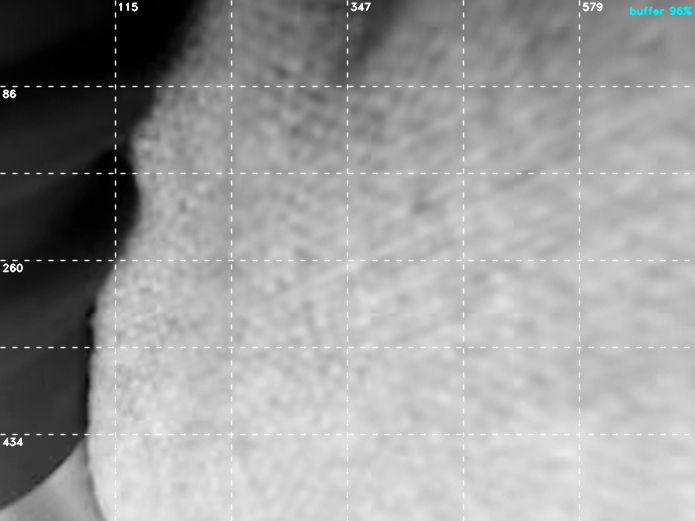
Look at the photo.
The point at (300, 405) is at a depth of 6.5 centimeters.
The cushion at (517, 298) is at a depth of 5.5 centimeters.
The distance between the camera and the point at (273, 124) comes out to 6.3 centimeters.
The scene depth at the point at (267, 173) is 6.3 centimeters.
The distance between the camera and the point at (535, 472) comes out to 5.6 centimeters.
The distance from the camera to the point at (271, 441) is 6.6 centimeters.
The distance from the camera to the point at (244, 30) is 6.4 centimeters.
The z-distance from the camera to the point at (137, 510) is 7.1 centimeters.
